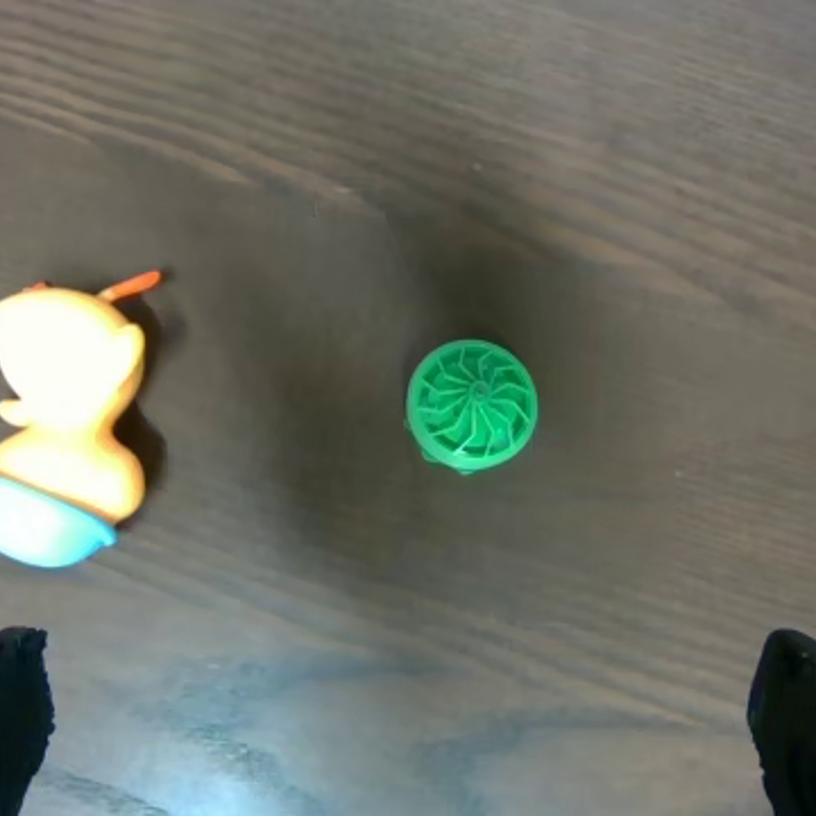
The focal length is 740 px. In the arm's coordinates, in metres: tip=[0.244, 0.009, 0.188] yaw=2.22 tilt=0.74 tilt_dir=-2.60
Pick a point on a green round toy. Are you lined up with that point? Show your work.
Green round toy: pixel (468, 404)
Spot straight below the gripper: (337, 637)
Offset right in the image: about 0.047 m
Offset up in the image: about 0.086 m
Image right, in the arm's axes = (cos(yaw), sin(yaw)) = (cos(2.22), sin(2.22)) = (-0.605, 0.797)
Image up, in the arm's axes = (-sin(yaw), cos(yaw)) = (-0.797, -0.605)
Move = offset right * image right + offset up * image up = 0.047 * (-0.605, 0.797) + 0.086 * (-0.797, -0.605) = (-0.097, -0.015) m
Target = tip + move = (0.244, 0.009) + (-0.097, -0.015) = (0.147, -0.006) m
Length of the move = sqrt((-0.097)^2 + (-0.015)^2) = 0.098 m
Lined up (within 0.02 m)? 0.098 >= 0.02, so no
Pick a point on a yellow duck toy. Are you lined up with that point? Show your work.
Yellow duck toy: pixel (64, 422)
Spot straight below the gripper: (337, 637)
Offset right in the image: about -0.101 m
Offset up in the image: about 0.074 m
Image right, in the arm's axes = (cos(yaw), sin(yaw)) = (cos(2.22), sin(2.22)) = (-0.605, 0.797)
Image up, in the arm's axes = (-sin(yaw), cos(yaw)) = (-0.797, -0.605)
Move = offset right * image right + offset up * image up = -0.101 * (-0.605, 0.797) + 0.074 * (-0.797, -0.605) = (0.002, -0.125) m
Target = tip + move = (0.244, 0.009) + (0.002, -0.125) = (0.246, -0.116) m
Length of the move = sqrt(0.002^2 + (-0.125)^2) = 0.125 m
Lined up (within 0.02 m)? 0.125 >= 0.02, so no
